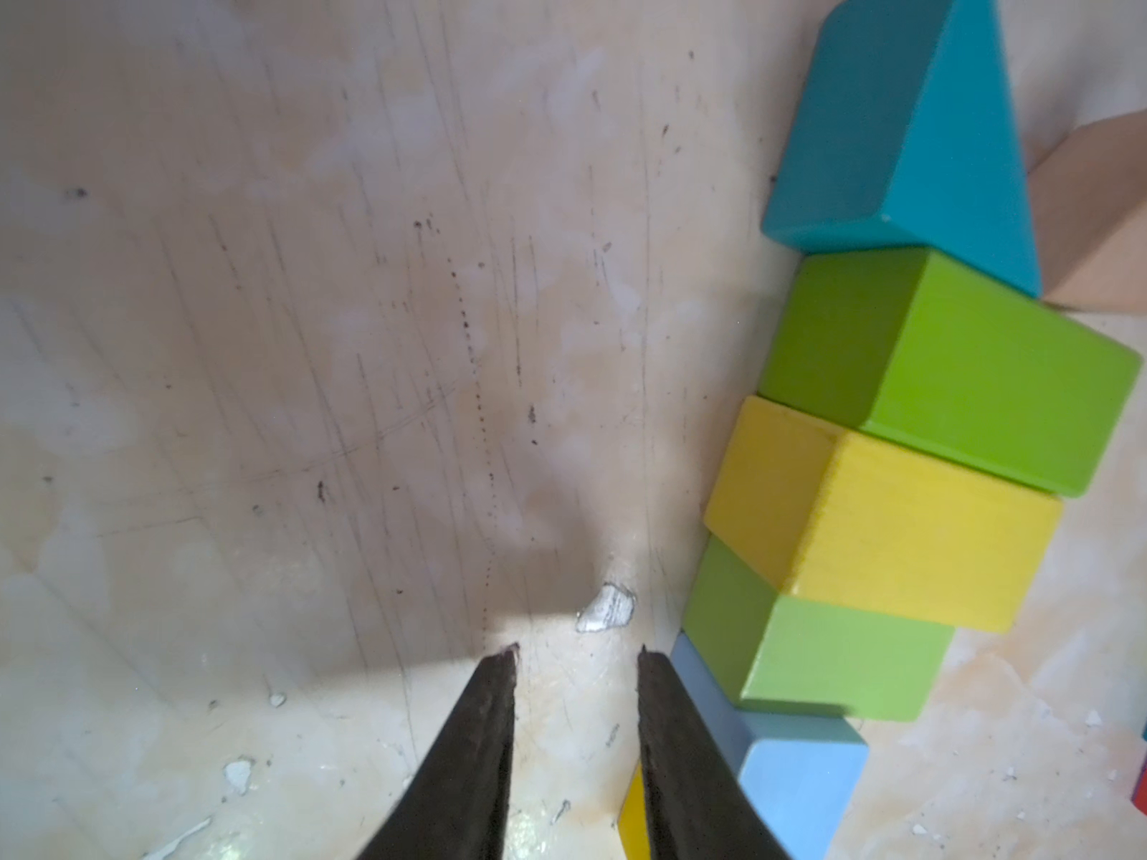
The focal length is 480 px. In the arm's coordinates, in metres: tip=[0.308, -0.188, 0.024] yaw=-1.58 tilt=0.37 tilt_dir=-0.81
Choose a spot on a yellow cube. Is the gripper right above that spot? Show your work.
Yellow cube: pixel (865, 524)
Going straight down, the gripper lands at: (552, 643)
Gap right in the picture ≈ 0.048 m
Gap up in the picture ≈ 0.033 m
Picture right, in the arm's axes = (cos(yaw), sin(yaw)) = (cos(-1.58), sin(-1.58)) = (-0.009, -1.000)
Picture up, in the arm's axes = (-sin(yaw), cos(yaw)) = (1.000, -0.009)
Move = gap right * picture right + gap up * picture up = 0.048 * (-0.009, -1.000) + 0.033 * (1.000, -0.009) = (0.033, -0.048) m
Goal = tip + move = (0.308, -0.188) + (0.033, -0.048) = (0.341, -0.236) m
Distance to move = sqrt(0.033^2 + (-0.048)^2) = 0.058 m
Lined up (within 0.02 m)? 0.058 >= 0.02, so no
